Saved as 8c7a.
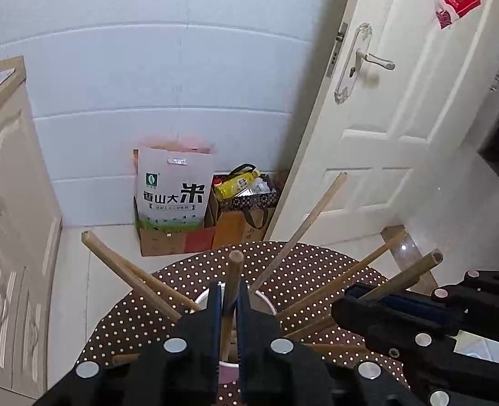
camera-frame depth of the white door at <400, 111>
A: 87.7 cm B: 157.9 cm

A

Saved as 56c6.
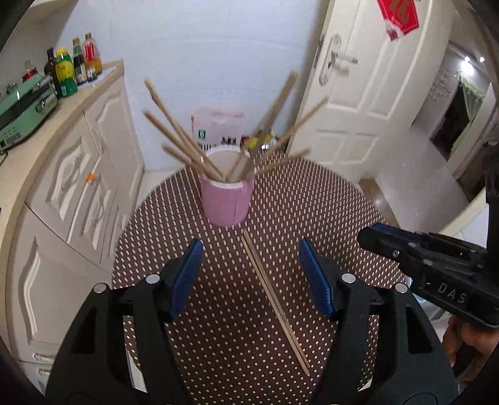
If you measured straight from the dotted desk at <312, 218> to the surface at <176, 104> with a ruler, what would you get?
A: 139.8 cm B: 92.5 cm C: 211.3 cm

B

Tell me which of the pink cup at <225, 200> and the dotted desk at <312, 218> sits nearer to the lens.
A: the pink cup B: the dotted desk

A

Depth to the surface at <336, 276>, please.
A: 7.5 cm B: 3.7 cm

A

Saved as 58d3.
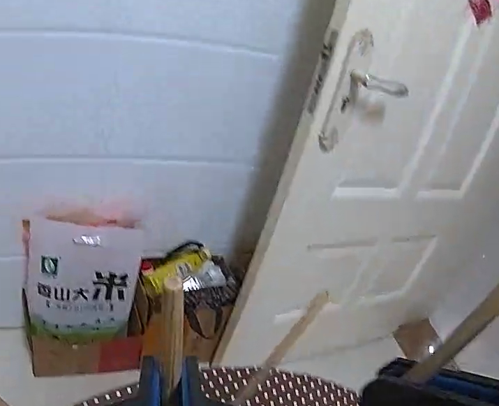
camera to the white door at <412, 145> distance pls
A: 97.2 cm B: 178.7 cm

A

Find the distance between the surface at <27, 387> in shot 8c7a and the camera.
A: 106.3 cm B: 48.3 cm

B

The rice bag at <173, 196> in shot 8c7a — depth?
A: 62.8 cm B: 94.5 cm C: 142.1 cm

B

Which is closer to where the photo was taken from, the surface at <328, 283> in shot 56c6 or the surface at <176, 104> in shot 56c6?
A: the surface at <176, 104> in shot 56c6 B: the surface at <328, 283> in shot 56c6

B

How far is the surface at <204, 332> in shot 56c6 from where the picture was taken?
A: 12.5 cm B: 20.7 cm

B

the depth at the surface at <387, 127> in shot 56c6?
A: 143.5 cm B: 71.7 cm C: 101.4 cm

C

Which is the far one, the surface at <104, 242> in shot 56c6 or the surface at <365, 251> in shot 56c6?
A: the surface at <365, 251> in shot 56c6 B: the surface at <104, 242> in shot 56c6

B

